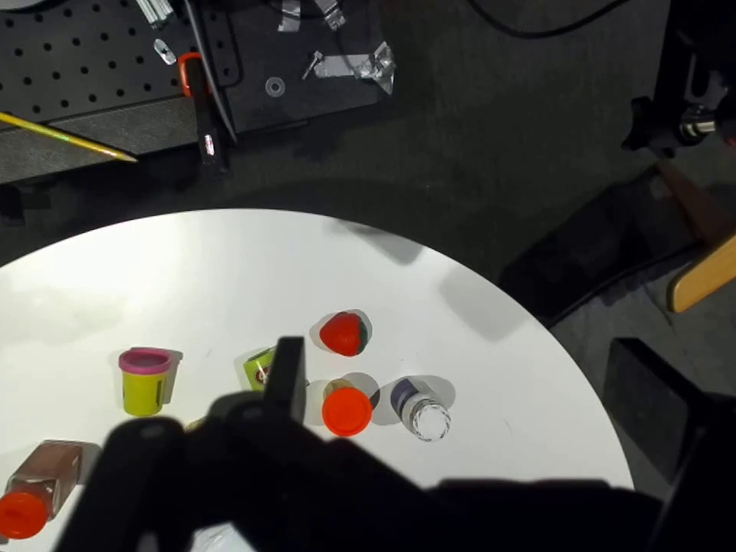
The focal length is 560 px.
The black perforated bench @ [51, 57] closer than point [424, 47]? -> Yes.
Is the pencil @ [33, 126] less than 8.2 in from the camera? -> No.
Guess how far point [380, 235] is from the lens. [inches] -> 23.9
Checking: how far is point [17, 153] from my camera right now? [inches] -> 20.4
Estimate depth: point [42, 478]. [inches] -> 18.6
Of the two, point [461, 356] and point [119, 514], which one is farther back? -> point [461, 356]
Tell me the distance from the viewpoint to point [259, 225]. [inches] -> 22.9
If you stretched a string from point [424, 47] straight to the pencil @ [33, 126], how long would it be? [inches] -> 41.7
